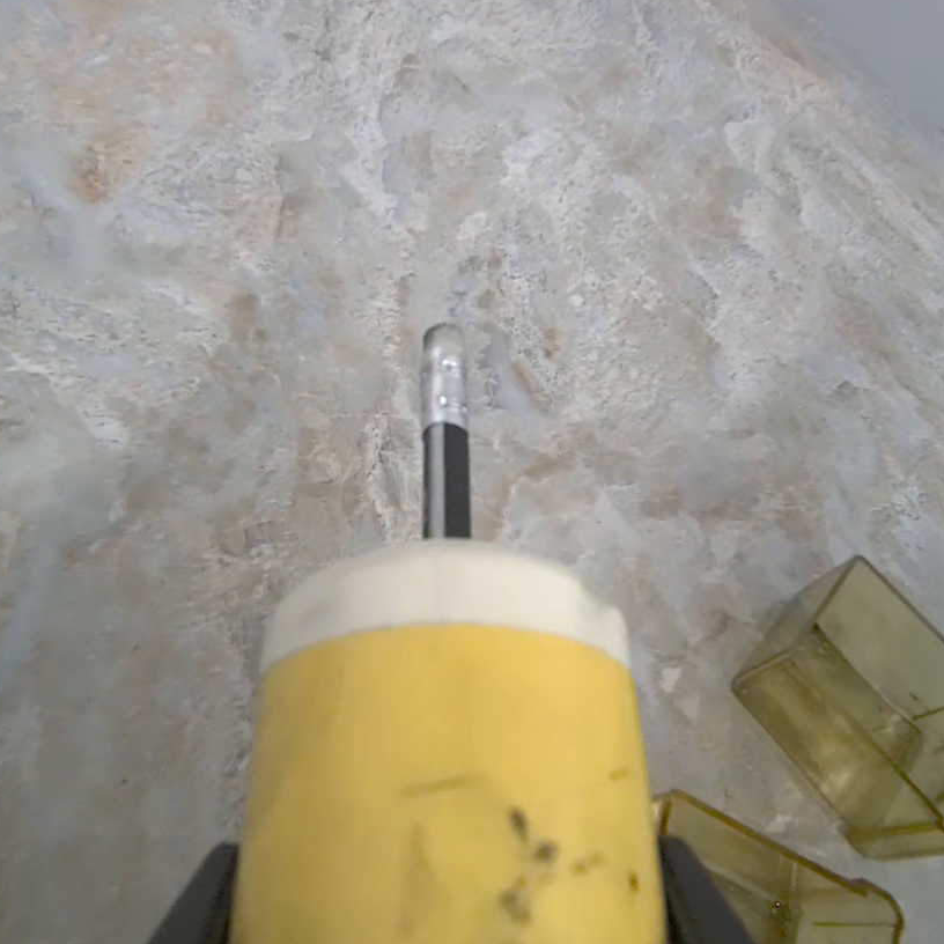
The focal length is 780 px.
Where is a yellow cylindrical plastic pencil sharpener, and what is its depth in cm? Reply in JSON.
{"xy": [443, 758], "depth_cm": 7.4}
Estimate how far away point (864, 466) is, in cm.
28.2
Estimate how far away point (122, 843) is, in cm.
16.5
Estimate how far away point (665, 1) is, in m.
0.384
